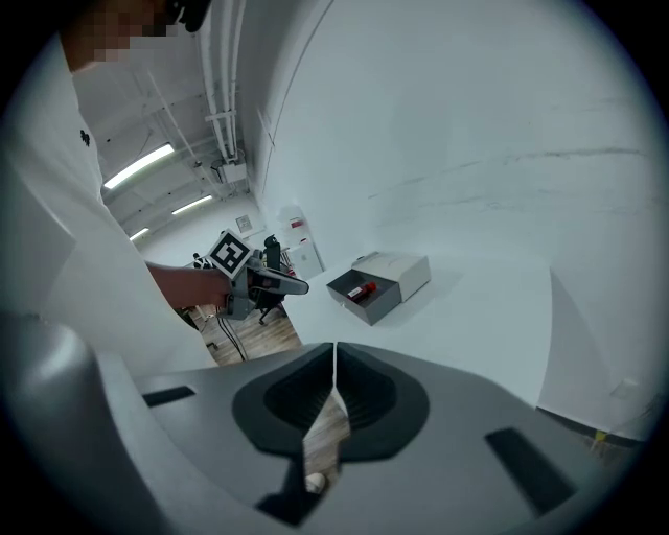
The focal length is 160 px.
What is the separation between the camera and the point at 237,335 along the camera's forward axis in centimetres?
179.7

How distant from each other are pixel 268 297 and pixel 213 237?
4630 mm

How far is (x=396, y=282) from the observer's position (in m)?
0.360

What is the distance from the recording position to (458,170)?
34.8 centimetres

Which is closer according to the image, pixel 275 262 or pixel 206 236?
pixel 275 262

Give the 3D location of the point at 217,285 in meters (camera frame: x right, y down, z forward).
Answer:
(-0.207, 0.032, 0.241)

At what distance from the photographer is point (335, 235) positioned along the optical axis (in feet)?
3.892

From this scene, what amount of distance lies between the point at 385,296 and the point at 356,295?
9.7 centimetres

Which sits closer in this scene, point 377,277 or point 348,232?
point 377,277

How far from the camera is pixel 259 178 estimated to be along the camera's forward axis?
2505mm

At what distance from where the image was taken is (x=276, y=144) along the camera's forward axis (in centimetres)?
131.1

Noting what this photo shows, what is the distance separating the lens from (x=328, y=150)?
2.582ft

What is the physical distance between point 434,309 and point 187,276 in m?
0.501

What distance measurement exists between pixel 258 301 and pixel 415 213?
59.6 centimetres

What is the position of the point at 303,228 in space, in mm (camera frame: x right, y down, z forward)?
(-329, -410, 1602)

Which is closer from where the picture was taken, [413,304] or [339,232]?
[413,304]

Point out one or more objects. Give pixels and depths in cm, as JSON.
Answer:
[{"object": "box", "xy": [399, 275], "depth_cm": 36.5}]

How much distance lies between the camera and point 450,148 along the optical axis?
0.333 m
